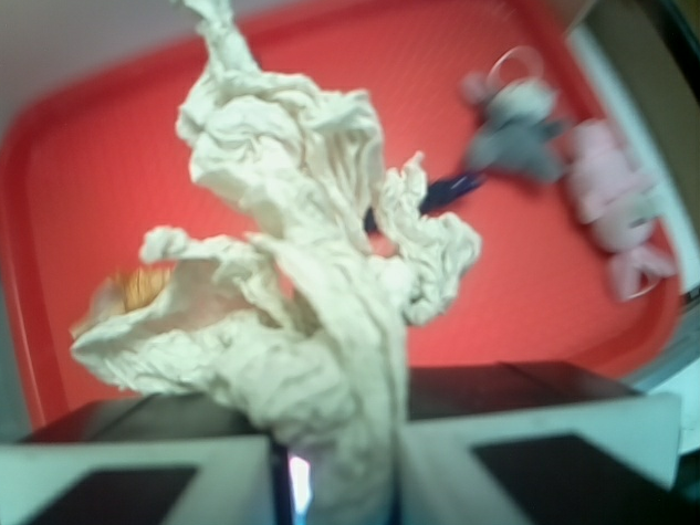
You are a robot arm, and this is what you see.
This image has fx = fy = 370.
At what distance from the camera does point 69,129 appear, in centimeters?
It's about 25.7 centimeters away.
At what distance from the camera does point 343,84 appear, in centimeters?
It's about 26.6 centimeters away.
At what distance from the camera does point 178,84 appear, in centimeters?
It's about 26.3 centimeters away.
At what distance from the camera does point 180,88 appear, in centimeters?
It's about 26.4 centimeters away.
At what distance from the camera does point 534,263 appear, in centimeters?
It's about 24.9 centimeters away.
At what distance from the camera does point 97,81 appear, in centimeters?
It's about 25.3 centimeters away.
